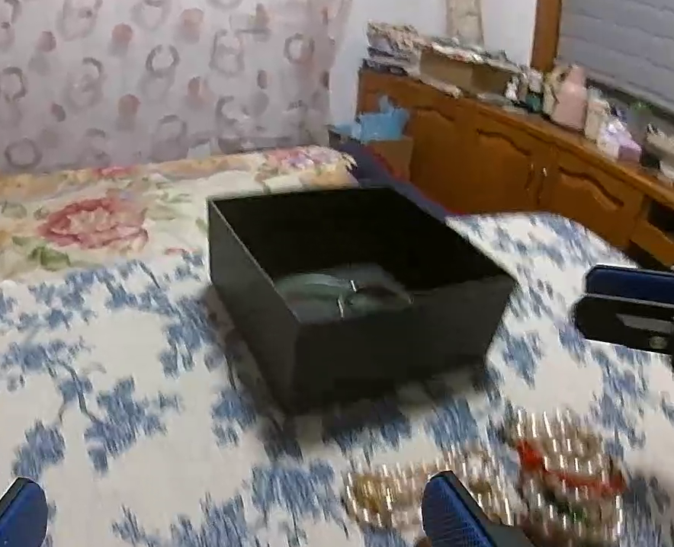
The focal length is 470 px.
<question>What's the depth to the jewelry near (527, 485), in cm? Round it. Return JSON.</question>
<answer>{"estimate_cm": 19}</answer>
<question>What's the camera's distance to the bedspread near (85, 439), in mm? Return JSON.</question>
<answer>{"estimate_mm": 174}</answer>
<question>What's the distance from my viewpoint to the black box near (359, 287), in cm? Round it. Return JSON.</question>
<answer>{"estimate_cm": 30}</answer>
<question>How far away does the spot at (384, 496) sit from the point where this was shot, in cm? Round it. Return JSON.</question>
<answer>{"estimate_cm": 18}</answer>
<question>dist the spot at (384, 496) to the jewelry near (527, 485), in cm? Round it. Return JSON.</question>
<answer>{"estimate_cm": 7}</answer>
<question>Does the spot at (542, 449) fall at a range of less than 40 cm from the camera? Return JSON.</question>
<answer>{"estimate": true}</answer>
